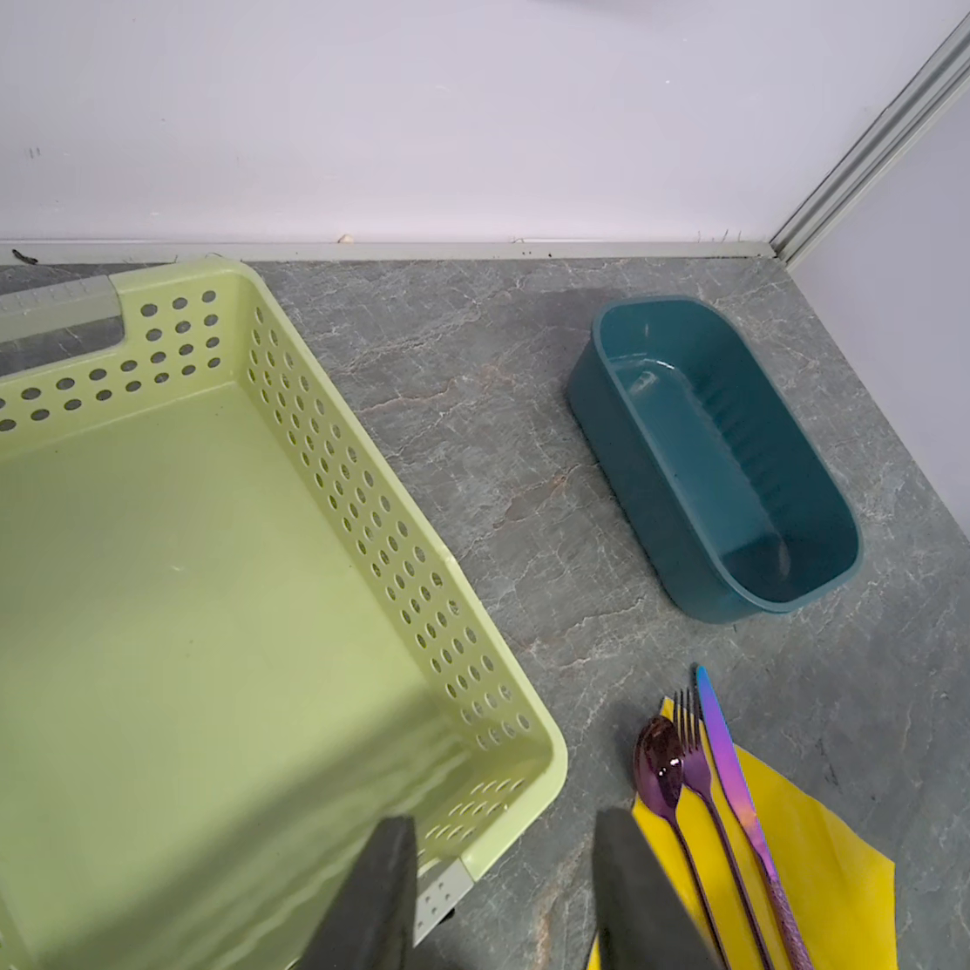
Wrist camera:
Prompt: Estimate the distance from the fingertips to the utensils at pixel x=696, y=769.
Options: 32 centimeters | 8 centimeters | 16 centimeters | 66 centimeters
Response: 32 centimeters

